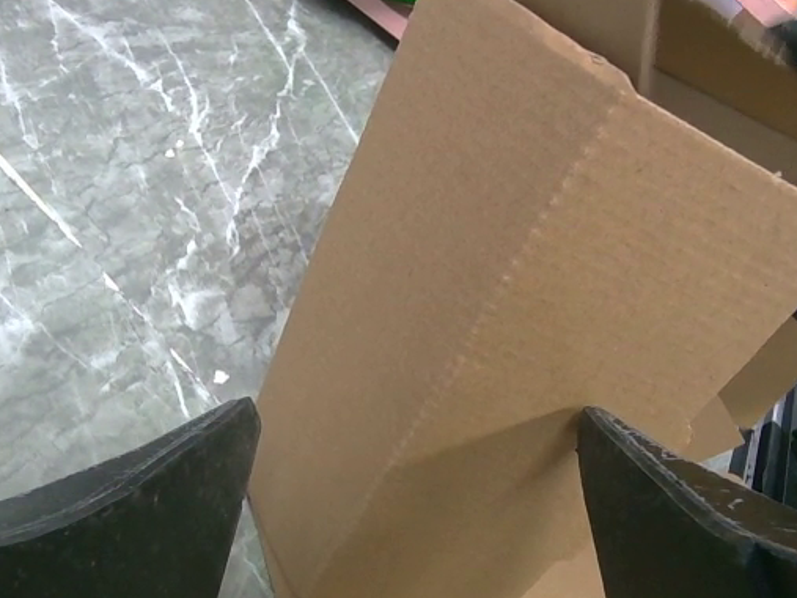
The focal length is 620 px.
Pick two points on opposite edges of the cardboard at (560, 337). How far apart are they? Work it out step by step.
True span ≈ 12.6 cm
Endpoints: (360, 146), (678, 450)
Span in the image = sqrt((678 - 360)^2 + (450 - 146)^2) = 440 px
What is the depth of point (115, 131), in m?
0.282
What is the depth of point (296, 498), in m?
0.202
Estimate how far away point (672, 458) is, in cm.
10.7
